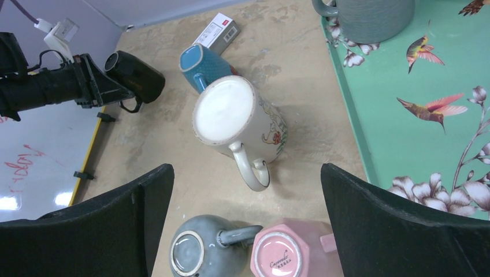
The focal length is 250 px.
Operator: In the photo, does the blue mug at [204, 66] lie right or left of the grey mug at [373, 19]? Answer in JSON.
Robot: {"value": "left"}
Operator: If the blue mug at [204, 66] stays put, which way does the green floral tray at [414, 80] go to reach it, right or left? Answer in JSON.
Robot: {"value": "left"}
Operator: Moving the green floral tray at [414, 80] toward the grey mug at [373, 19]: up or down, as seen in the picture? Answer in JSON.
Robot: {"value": "up"}
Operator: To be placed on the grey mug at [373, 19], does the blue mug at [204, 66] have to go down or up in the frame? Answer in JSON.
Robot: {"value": "up"}
